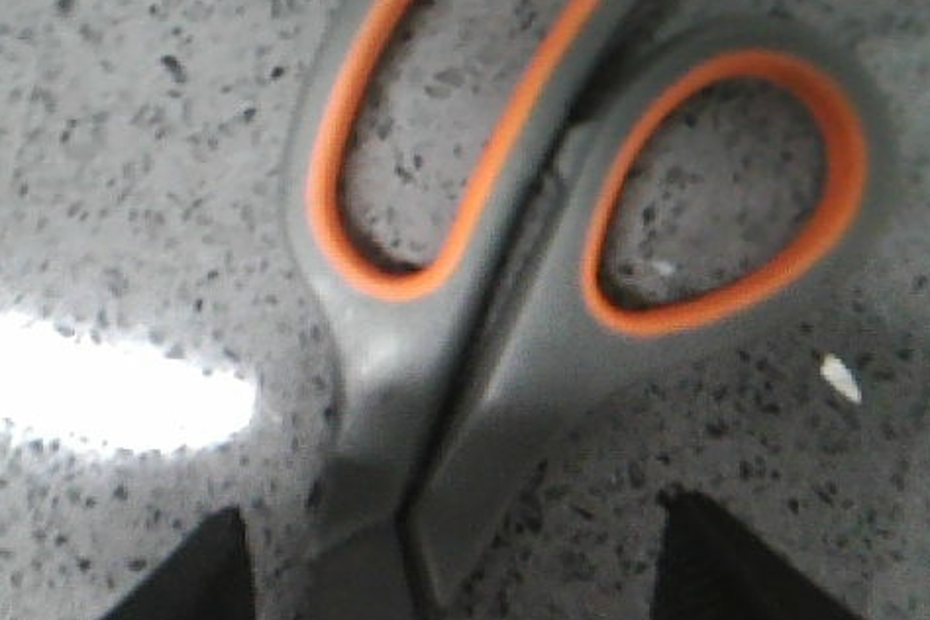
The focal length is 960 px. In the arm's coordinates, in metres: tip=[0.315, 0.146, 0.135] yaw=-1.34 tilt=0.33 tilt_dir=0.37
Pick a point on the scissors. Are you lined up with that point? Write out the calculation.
Scissors: pixel (450, 405)
Where the gripper would land: (470, 536)
Offset right in the picture ≈ -0.003 m
Offset up in the picture ≈ 0.018 m
Picture right, in the arm's axes = (cos(yaw), sin(yaw)) = (cos(-1.34), sin(-1.34)) = (0.229, -0.973)
Picture up, in the arm's axes = (-sin(yaw), cos(yaw)) = (0.973, 0.229)
Move = offset right × picture right + offset up × picture up = -0.003 × (0.229, -0.973) + 0.018 × (0.973, 0.229) = (0.017, 0.007) m
Goal = tip + move = (0.315, 0.146) + (0.017, 0.007) = (0.332, 0.153) m
Length of the move = √(0.017² + 0.007²) = 0.018 m
Lined up (within 0.02 m)? 0.018 < 0.02, so yes
